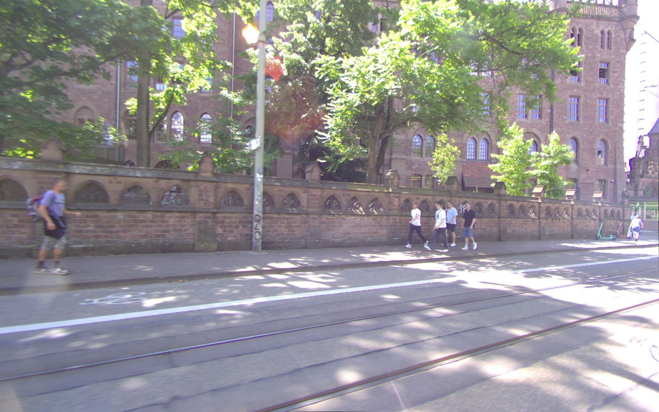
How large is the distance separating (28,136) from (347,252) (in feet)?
34.9

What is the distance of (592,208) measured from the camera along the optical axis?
22032mm

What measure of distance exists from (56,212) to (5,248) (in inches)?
79.2

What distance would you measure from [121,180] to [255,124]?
153 inches

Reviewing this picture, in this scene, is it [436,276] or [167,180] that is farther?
[167,180]

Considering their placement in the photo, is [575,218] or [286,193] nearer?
[286,193]

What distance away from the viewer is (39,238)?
667 centimetres

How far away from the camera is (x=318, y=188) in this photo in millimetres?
11589

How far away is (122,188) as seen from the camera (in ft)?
29.4

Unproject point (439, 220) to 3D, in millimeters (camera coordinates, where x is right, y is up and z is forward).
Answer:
(3903, -433, 12302)

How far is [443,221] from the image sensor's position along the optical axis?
1225 centimetres

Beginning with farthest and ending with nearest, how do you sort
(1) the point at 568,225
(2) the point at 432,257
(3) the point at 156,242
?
1. (1) the point at 568,225
2. (2) the point at 432,257
3. (3) the point at 156,242

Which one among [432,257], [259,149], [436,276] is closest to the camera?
[436,276]

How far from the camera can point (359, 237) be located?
41.2 feet

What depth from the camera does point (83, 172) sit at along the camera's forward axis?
8383mm

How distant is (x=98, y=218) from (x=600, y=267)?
13740mm

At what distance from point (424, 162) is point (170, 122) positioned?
21.9m

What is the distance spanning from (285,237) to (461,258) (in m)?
5.87

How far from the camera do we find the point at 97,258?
786 cm

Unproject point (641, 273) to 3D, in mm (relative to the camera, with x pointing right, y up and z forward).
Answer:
(8079, -1619, 8821)

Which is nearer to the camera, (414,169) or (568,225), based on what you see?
(568,225)

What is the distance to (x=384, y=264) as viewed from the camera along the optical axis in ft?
31.2

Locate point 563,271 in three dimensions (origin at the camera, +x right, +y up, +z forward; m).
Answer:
(5.98, -1.57, 8.73)
